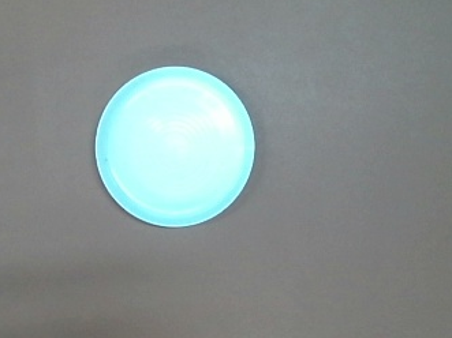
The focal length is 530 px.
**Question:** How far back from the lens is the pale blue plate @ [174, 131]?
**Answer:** 62.8cm.

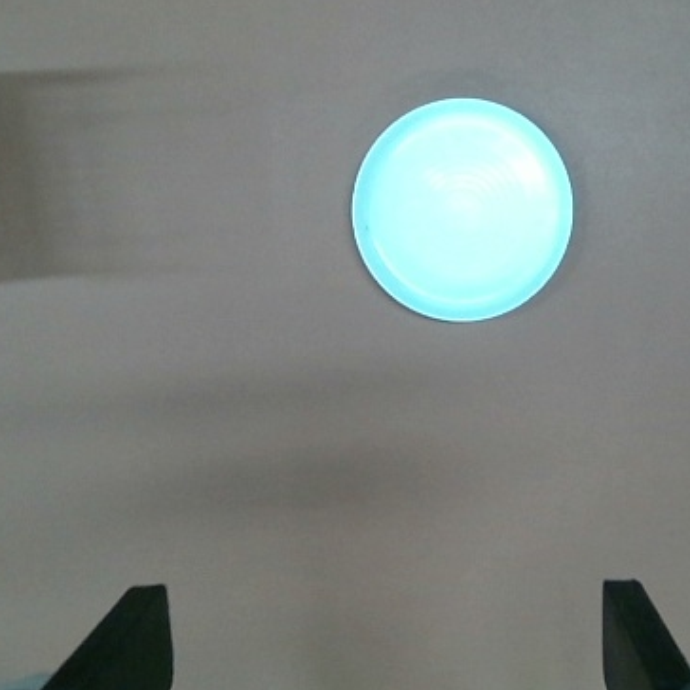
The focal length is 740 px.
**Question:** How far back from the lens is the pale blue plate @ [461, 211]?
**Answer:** 63.1cm.

